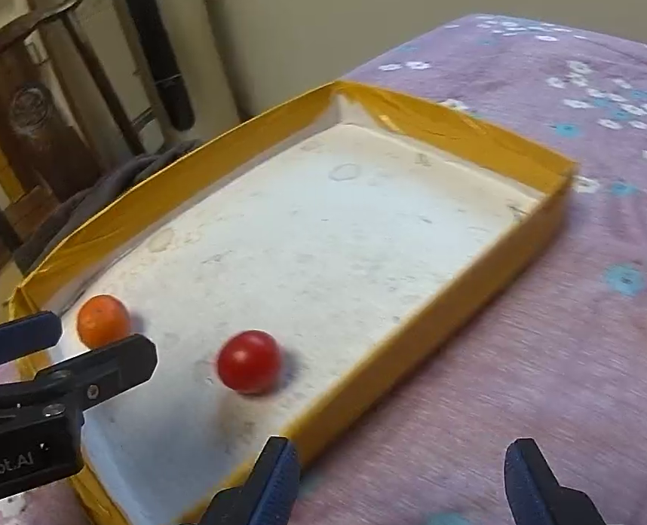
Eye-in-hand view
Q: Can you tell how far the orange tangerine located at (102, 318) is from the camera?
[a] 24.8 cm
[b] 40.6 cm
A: a
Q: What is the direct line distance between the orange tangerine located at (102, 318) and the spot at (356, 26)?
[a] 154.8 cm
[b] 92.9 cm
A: a
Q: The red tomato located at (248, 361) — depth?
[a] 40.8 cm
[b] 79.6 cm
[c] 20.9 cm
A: c
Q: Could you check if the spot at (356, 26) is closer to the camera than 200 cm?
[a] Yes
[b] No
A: a
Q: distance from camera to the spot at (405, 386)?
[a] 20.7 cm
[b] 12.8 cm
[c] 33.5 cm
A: a
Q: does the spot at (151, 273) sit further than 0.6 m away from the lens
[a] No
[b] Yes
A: a
